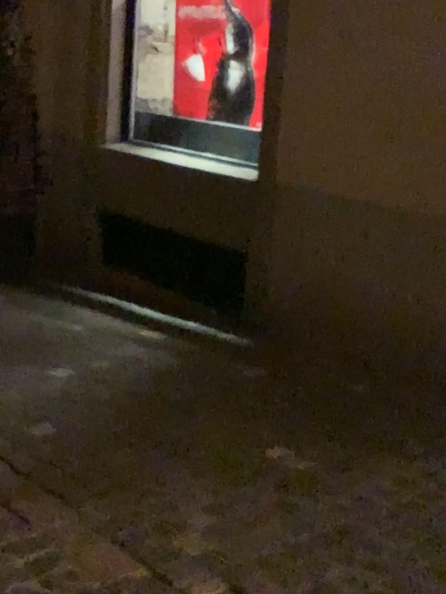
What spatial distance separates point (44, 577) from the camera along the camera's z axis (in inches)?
114

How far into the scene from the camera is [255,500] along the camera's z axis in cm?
341

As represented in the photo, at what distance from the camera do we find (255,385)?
453 centimetres

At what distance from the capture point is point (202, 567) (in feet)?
9.82

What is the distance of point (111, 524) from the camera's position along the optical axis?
10.6 ft

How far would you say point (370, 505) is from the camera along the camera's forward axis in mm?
3388

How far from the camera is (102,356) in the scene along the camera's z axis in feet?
16.1

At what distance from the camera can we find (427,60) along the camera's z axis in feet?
14.6

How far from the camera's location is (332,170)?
4925 millimetres
